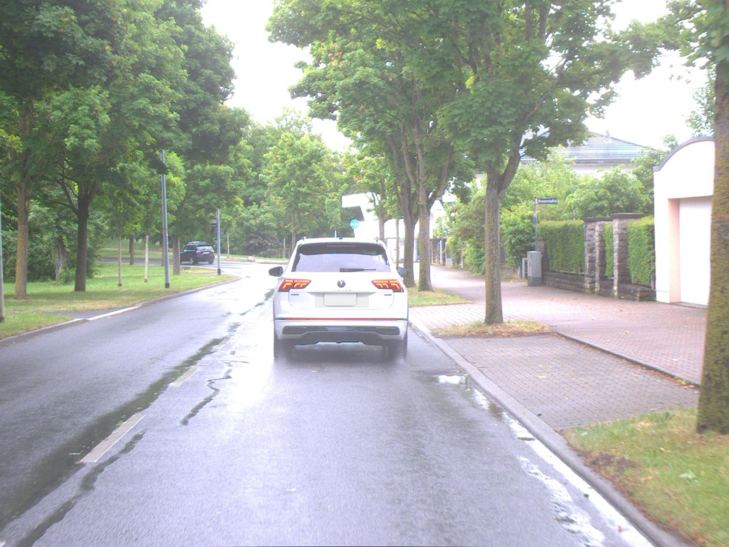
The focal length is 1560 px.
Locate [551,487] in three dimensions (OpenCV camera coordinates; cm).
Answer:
(121, 137, 1013)

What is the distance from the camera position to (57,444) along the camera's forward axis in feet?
38.7

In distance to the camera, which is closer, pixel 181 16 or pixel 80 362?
pixel 80 362

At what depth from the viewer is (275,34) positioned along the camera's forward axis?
2723cm

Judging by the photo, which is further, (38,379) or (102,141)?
(102,141)

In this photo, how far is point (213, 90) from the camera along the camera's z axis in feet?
164

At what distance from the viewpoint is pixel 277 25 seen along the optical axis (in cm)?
2712

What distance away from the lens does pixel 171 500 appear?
30.5 feet

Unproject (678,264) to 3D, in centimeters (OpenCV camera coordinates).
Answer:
(715, -21, 3572)

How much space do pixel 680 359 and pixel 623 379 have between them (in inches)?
76.1

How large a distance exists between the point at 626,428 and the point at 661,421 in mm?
280

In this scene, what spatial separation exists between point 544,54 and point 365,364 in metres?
7.61

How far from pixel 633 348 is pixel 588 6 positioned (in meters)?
5.92

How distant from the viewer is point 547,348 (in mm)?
22616

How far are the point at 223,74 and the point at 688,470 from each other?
136 feet

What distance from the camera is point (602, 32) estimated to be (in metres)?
24.6

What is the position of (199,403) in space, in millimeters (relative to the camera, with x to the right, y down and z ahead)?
(-1589, 1248, 15033)

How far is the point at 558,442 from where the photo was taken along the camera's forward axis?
1222 centimetres

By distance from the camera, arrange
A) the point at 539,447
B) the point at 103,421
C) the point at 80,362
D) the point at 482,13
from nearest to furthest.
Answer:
1. the point at 539,447
2. the point at 103,421
3. the point at 80,362
4. the point at 482,13

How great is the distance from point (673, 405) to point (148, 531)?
23.6 ft

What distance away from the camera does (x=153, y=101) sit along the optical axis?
1554 inches

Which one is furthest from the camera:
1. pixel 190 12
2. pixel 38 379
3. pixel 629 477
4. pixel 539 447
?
pixel 190 12

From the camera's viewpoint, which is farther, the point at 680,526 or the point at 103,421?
the point at 103,421
